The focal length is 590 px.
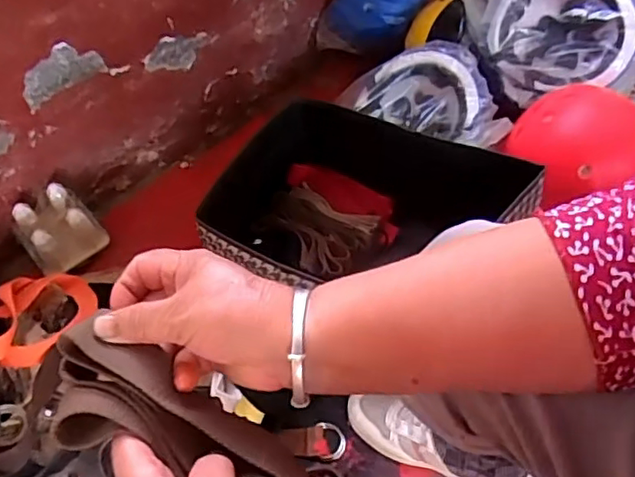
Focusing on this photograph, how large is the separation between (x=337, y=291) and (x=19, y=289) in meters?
0.630

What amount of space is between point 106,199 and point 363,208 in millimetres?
487

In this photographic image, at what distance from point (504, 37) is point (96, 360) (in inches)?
37.81

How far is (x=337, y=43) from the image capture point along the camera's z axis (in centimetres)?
122.0

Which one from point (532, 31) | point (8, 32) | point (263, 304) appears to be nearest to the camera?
point (263, 304)

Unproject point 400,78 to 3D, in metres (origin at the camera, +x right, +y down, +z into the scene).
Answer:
(0.145, -0.278, 1.043)

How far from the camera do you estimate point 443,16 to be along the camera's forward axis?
3.485 feet

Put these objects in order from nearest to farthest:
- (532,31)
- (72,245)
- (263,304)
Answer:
(263,304), (72,245), (532,31)

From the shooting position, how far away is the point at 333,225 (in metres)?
0.994

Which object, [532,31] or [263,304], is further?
[532,31]

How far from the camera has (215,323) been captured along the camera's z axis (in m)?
0.300

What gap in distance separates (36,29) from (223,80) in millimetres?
375

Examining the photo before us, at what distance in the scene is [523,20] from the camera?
1091 mm

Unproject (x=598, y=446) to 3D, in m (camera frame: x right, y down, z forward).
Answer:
(0.173, 0.128, 0.376)

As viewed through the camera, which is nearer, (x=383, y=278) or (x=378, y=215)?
(x=383, y=278)

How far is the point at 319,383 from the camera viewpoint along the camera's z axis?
32.4 cm

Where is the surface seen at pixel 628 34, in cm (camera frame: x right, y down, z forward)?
(49.9, -32.7, 98.5)

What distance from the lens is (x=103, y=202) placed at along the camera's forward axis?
1.101m

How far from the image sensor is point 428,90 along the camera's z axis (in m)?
1.040

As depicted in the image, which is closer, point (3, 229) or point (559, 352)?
point (559, 352)

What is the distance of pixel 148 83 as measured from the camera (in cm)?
102.2

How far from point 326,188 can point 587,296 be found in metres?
0.753

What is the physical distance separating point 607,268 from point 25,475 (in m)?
0.676
